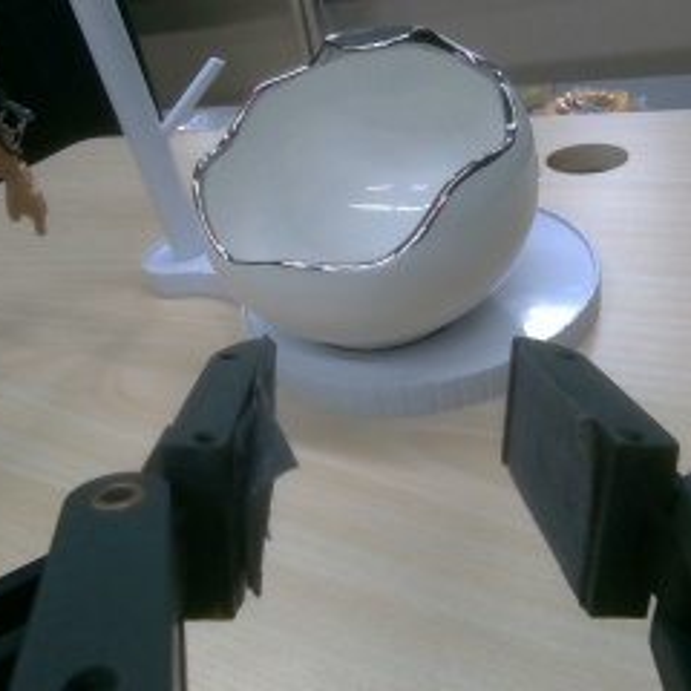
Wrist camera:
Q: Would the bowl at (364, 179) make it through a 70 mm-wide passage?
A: No.
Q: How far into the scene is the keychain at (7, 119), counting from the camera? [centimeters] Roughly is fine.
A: 31
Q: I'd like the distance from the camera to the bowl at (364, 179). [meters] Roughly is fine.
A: 0.29
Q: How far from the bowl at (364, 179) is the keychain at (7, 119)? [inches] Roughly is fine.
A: 7
